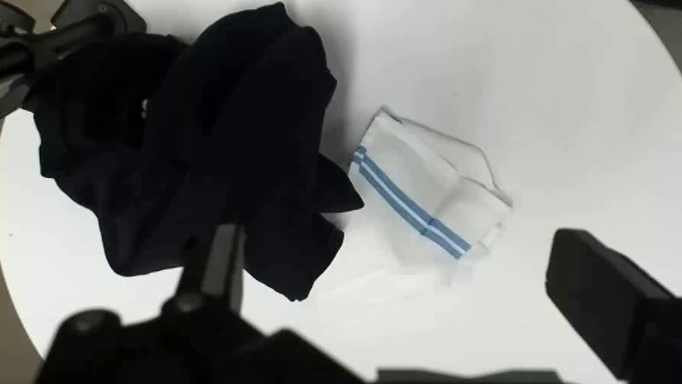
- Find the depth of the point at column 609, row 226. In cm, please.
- Looks like 68.8cm.
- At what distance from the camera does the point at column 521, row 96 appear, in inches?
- That's 24.8in.
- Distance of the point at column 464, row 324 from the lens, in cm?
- Estimated at 73.8cm.
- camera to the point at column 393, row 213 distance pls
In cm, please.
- Estimated at 64.7cm.
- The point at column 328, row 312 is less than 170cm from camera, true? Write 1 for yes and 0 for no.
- 1
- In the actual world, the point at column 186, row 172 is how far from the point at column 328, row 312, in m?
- 0.407m or so.
